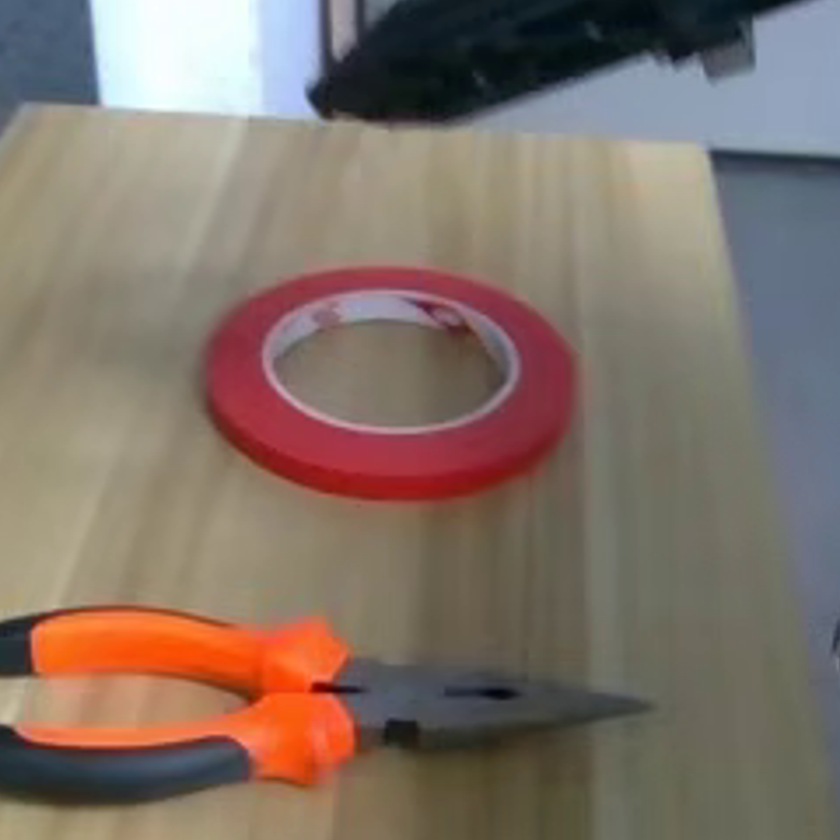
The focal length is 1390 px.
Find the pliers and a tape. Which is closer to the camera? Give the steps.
Pliers: pixel (323, 708), depth ≈ 31.5 cm
Tape: pixel (376, 463), depth ≈ 39.3 cm
Compare the depths: 31.5 < 39.3
Closer: pliers
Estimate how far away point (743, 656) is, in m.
0.345
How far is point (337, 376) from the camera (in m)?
0.444
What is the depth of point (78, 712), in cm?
33.7
